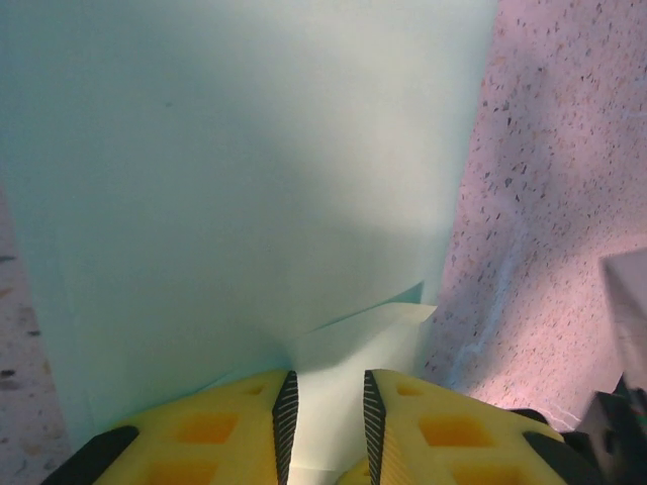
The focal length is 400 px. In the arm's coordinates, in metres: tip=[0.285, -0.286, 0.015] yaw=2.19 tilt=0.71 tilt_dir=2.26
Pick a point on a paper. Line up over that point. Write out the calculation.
Paper: pixel (233, 172)
Going straight down, the gripper lands at: (312, 371)
Error right in the image ≈ -0.016 m
Error up in the image ≈ 0.053 m
Image right, in the arm's axes = (cos(yaw), sin(yaw)) = (cos(2.19), sin(2.19)) = (-0.580, 0.814)
Image up, in the arm's axes = (-sin(yaw), cos(yaw)) = (-0.814, -0.580)
Move = error right × image right + error up × image up = -0.016 × (-0.580, 0.814) + 0.053 × (-0.814, -0.580) = (-0.034, -0.044) m
Goal = tip + move = (0.285, -0.286) + (-0.034, -0.044) = (0.251, -0.330) m
Distance to move = √((-0.034)² + (-0.044)²) = 0.056 m
Lined up before the move (within 0.02 m)? 0.056 ≥ 0.02, so no
